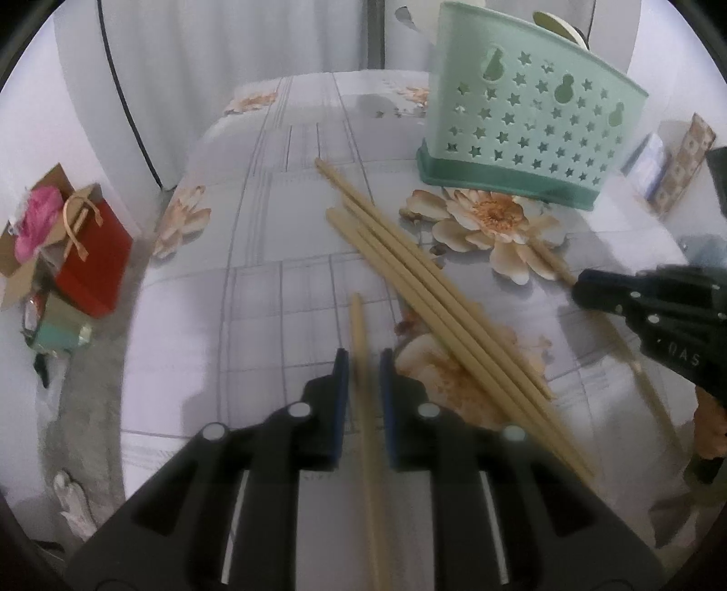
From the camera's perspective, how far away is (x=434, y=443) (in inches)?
2.65

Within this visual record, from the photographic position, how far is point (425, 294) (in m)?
0.147

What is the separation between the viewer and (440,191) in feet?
0.658

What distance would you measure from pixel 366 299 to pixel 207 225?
0.132 m

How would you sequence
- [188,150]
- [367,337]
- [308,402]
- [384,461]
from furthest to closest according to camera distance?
1. [188,150]
2. [367,337]
3. [384,461]
4. [308,402]

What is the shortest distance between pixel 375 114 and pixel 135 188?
1.063 meters

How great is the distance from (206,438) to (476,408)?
0.114m

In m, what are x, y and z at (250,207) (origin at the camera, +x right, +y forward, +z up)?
(-0.085, 0.189, 0.061)

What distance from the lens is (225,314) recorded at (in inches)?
5.57

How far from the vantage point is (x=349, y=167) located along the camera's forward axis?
0.217m

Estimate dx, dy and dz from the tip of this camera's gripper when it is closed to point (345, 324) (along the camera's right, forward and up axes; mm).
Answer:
(-10, 10, 17)

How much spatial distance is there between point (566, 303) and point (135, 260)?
1179mm

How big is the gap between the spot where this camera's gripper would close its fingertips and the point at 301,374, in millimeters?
31

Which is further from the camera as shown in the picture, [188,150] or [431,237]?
[188,150]

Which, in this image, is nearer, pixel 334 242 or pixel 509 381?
pixel 509 381

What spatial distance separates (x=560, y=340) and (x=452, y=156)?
0.147 metres

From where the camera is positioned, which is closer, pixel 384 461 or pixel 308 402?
pixel 308 402

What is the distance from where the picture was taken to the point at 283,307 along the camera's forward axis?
14.5 centimetres

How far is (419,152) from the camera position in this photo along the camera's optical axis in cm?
21.9

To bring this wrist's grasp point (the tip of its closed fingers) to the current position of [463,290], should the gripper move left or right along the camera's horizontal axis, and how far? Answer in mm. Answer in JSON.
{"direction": "right", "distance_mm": 56}

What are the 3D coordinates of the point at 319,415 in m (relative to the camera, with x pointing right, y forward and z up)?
(-0.014, 0.079, -0.038)

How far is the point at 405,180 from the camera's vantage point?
0.680 feet

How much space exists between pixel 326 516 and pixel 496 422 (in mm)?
90

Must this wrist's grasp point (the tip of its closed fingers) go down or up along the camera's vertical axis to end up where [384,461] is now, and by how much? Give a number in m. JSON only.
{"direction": "down", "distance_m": 0.040}

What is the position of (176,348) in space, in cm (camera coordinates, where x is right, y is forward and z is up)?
(-10.7, 12.9, -3.3)

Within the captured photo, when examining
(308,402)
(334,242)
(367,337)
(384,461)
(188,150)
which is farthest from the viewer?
(188,150)

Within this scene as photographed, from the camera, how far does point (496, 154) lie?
6.95 inches
